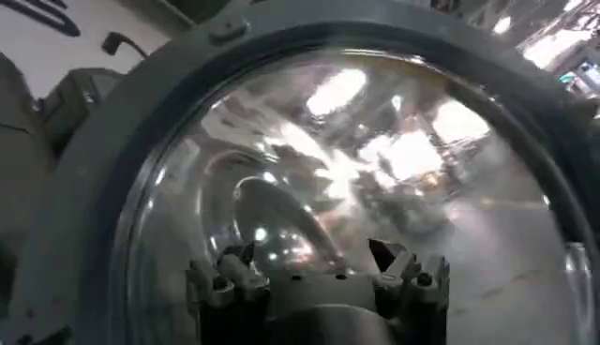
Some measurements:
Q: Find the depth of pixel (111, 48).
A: 2.17 m
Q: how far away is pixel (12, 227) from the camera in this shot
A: 0.28 m
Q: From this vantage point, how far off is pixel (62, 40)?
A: 1.82 m
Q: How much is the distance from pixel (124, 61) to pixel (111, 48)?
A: 0.11 m
